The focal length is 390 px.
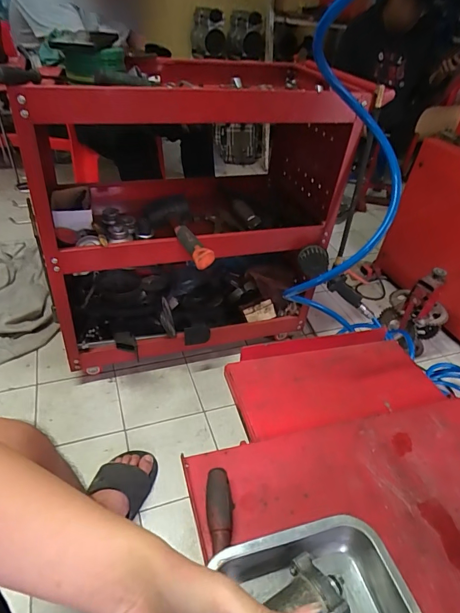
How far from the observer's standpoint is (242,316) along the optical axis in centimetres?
110.4

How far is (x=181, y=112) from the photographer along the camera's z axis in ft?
2.245

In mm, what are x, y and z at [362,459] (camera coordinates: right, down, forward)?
(190, 221, 562)

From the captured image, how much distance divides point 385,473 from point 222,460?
23.1 cm

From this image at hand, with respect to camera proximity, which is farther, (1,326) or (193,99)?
(1,326)

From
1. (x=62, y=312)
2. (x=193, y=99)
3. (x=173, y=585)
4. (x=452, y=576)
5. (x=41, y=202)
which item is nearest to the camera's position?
(x=173, y=585)

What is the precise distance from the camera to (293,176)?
1160 mm

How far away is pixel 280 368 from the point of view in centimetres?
70.5

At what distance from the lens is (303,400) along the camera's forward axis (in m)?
0.643

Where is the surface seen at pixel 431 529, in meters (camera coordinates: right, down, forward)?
(0.257, 0.286, 0.499)

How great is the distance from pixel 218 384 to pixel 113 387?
28.0 cm

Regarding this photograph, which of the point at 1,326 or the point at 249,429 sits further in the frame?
the point at 1,326

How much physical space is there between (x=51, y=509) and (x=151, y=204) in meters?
0.807

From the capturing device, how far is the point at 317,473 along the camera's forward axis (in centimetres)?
54.3

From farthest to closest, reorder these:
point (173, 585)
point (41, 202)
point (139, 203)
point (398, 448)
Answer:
point (139, 203)
point (41, 202)
point (398, 448)
point (173, 585)

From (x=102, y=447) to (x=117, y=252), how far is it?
452 millimetres

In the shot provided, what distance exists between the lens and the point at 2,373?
105.0 centimetres

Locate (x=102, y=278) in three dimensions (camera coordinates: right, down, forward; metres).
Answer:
(-0.391, -0.085, 1.190)

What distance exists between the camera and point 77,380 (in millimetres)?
1041

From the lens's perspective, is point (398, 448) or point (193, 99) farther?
point (193, 99)

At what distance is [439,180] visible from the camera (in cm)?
128.7

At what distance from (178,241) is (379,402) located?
1.703 ft

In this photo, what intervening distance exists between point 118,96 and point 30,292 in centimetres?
81.7
